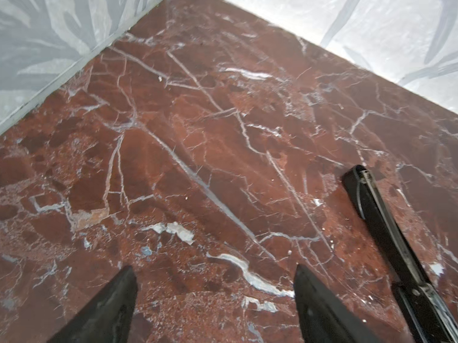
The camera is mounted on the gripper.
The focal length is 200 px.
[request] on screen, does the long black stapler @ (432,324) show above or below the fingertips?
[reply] below
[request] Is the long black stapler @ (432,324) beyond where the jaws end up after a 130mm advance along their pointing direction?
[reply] nope
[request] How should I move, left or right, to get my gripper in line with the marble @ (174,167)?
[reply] left
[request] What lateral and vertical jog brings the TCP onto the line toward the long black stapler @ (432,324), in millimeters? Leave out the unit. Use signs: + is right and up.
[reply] [+227, -149]
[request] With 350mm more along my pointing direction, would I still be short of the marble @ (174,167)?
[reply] nope
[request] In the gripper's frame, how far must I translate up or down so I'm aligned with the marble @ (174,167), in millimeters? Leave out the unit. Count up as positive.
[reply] -32
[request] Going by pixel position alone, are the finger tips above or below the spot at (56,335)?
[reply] above
